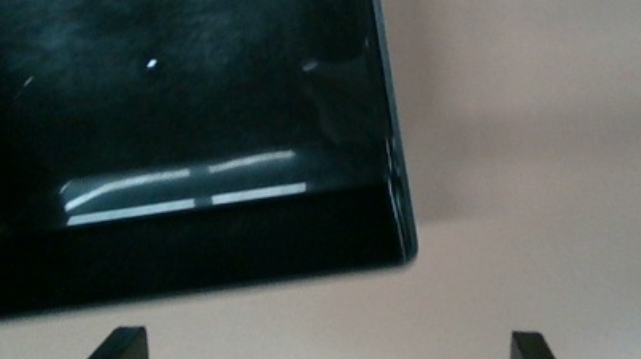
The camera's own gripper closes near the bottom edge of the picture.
<question>what in-plane offset gets the end effector aligned with the box near (158, 89) in the wrist cam view
a. 0.137 m left, then 0.052 m up b. 0.137 m left, then 0.052 m down c. 0.137 m right, then 0.052 m down d. 0.137 m right, then 0.052 m up</question>
<answer>a</answer>
<question>Would the gripper still be short of the box near (158, 89) after advancing 0.1 m in the direction it points?
a. No b. Yes</question>
<answer>b</answer>
